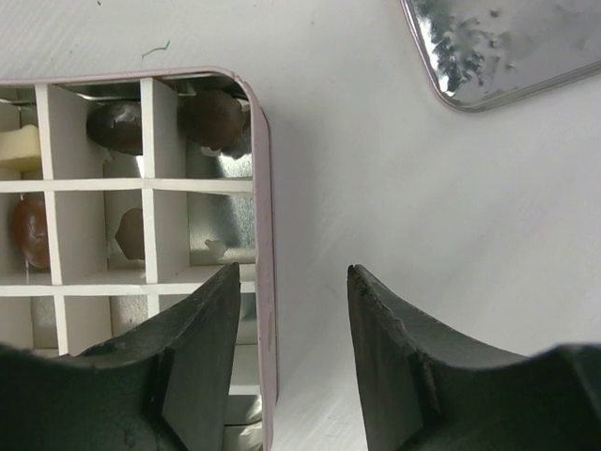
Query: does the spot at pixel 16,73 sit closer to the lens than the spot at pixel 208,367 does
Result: no
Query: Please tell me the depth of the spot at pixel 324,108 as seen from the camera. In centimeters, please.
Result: 21.6 cm
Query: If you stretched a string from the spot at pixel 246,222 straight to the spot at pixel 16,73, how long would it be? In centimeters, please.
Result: 14.9 cm
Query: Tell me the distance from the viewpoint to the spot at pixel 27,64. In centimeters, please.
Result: 21.7 cm
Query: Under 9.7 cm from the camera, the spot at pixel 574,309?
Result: no
